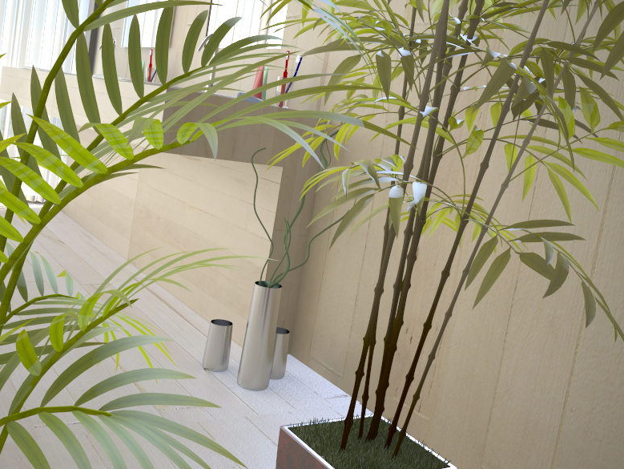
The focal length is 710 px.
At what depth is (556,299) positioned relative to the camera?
1470mm

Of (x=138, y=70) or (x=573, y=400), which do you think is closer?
(x=138, y=70)

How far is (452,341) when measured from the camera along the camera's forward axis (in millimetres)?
1715

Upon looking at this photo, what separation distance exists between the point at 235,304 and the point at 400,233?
0.71 m

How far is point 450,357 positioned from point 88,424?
1.20m

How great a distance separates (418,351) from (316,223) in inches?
45.9

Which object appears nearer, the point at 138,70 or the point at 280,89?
the point at 138,70

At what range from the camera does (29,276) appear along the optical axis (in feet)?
8.97

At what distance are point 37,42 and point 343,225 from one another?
3702mm

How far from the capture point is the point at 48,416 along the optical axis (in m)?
0.66

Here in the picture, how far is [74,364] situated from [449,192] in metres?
1.21

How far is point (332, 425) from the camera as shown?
115cm

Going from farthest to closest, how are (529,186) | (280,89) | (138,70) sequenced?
(280,89)
(529,186)
(138,70)

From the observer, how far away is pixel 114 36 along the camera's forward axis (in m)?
4.00

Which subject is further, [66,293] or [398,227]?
[66,293]

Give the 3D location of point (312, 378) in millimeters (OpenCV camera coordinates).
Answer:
(3, 427, 2128)

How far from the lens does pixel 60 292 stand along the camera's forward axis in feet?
8.51

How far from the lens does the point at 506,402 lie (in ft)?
5.15

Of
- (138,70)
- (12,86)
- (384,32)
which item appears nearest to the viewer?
(138,70)

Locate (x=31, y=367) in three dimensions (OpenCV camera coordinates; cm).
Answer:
(-25, 12, 66)

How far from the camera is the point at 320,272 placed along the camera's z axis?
219 cm

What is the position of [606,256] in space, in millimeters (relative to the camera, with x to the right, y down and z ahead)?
(578, 44, 1376)

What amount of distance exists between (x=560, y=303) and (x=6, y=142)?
3.92 feet
